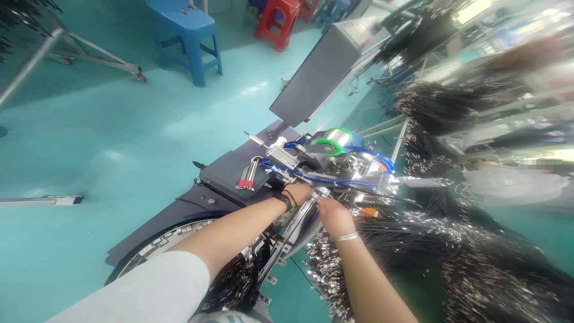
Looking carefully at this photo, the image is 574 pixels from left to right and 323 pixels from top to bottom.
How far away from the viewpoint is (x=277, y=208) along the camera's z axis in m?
0.332

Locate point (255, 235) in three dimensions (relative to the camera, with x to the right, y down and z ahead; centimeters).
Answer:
(-5.1, 19.3, 27.7)

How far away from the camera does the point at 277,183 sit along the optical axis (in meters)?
0.584

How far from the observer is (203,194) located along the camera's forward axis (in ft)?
1.910

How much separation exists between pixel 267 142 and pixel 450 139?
1668 millimetres

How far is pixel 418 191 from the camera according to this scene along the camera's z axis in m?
0.721

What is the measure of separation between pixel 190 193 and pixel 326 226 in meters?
0.541

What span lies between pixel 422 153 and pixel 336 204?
100.1cm

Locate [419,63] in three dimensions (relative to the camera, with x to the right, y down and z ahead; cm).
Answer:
(204.1, -192.0, 208.3)

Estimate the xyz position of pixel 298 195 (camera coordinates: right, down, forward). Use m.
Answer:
(0.045, 0.124, 0.383)

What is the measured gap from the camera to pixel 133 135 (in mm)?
1022

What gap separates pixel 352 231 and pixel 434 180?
0.203 metres

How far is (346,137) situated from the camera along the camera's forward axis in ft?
1.073

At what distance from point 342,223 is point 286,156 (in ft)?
0.898

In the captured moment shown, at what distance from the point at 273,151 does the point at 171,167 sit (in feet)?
3.381

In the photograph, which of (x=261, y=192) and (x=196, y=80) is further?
(x=196, y=80)

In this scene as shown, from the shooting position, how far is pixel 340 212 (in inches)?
12.11

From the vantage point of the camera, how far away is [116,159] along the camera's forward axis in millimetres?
1048

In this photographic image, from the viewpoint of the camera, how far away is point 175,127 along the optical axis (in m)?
1.132
